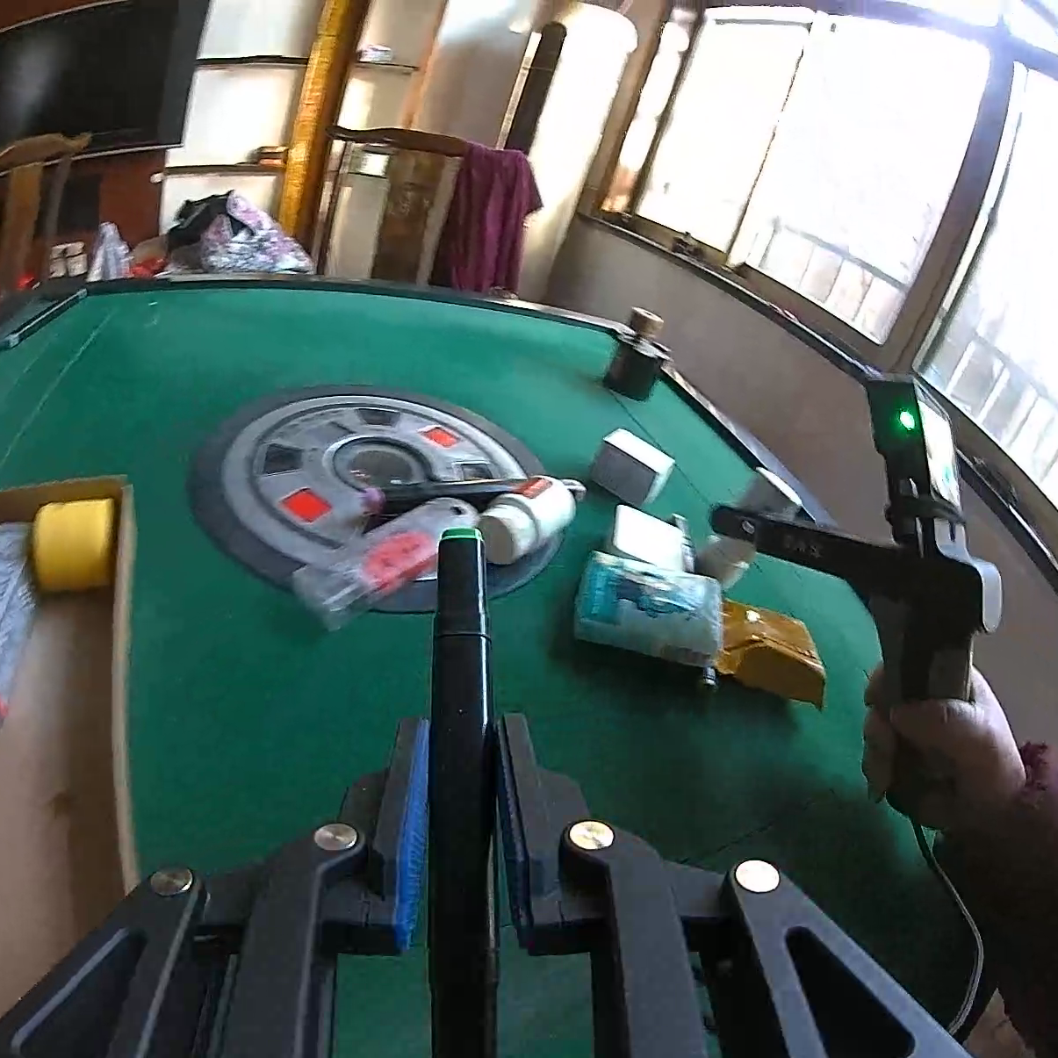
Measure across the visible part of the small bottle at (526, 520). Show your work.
Physical size ≈ 3.3 cm
Opposite edges: (509, 492), (541, 546)
Apparent size = sqrt((541 - 509)^2 + (546 - 492)^2) = 63 px
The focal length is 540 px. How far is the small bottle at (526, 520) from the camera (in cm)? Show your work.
Distance = focal length * physical size / apparent size = 540 * 3.3 / 63 = 28.3 cm
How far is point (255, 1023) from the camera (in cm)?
4.2
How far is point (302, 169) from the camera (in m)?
1.537
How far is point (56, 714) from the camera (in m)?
0.163
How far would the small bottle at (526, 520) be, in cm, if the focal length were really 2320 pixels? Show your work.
Distance = focal length * physical size / apparent size = 2320 * 3.3 / 63 = 121.5 cm
